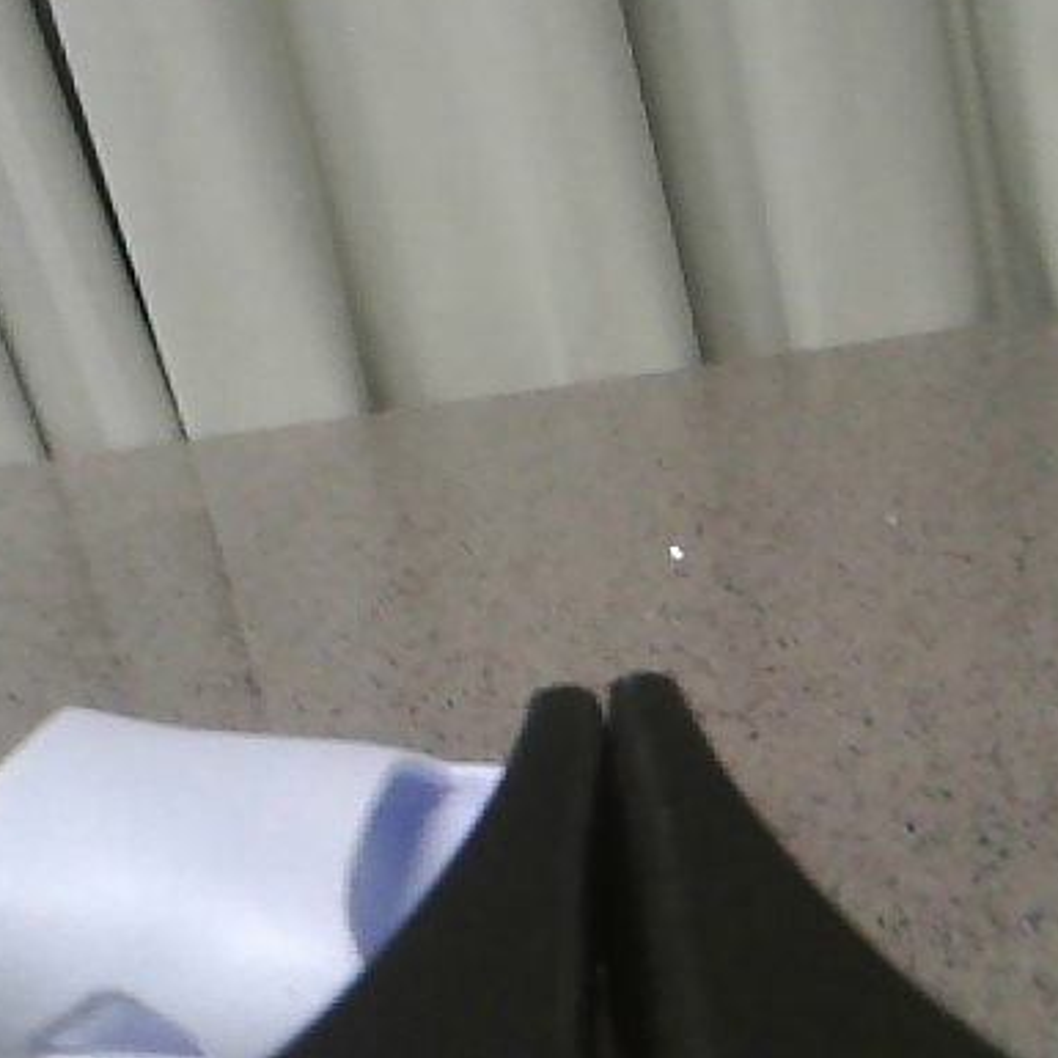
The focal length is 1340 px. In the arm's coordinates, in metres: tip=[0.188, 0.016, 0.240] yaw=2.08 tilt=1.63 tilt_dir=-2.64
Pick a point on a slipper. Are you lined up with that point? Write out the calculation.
Slipper: at (133, 888)
Where the gripper would land, going straight down: below the picture
Offset right in the picture ≈ -0.104 m
Offset up in the picture ≈ 0.112 m
Picture right, in the arm's axes = (cos(yaw), sin(yaw)) = (cos(2.08), sin(2.08)) = (-0.487, 0.873)
Picture up, in the arm's axes = (-sin(yaw), cos(yaw)) = (-0.873, -0.487)
Move = offset right × picture right + offset up × picture up = -0.104 × (-0.487, 0.873) + 0.112 × (-0.873, -0.487) = (-0.047, -0.145) m
Goal = tip + move = (0.188, 0.016) + (-0.047, -0.145) = (0.141, -0.129) m
Distance to move = √((-0.047)² + (-0.145)²) = 0.152 m
Lined up (within 0.02 m)? 0.152 ≥ 0.02, so no
